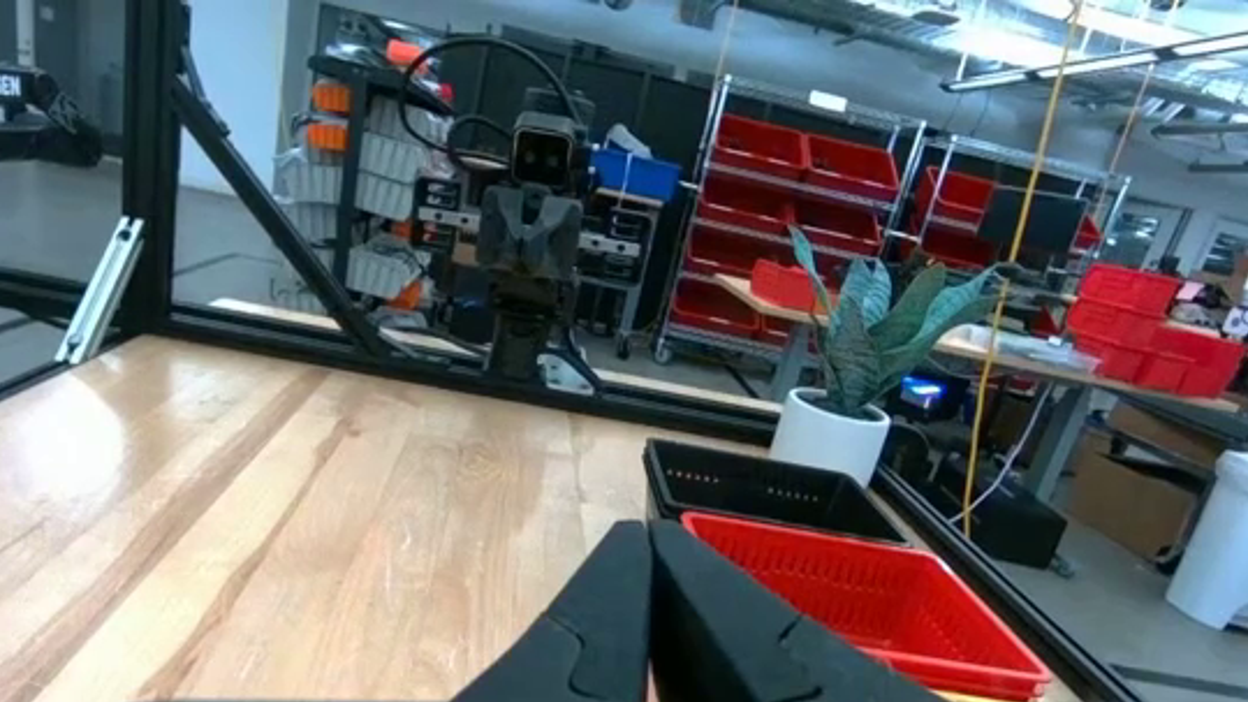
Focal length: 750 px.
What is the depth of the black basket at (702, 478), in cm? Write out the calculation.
True size ≈ 16.4 cm
Edge pixels: (647, 476), (883, 516)
Size in pixels = √((883 - 647)² + (516 - 476)²) = 239 px
Distance from the camera = focal length × true size / size in pixels = 750 × 16.4 / 239 = 51.5 cm
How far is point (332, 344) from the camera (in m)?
0.74
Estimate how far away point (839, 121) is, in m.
4.29
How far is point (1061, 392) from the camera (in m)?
2.98
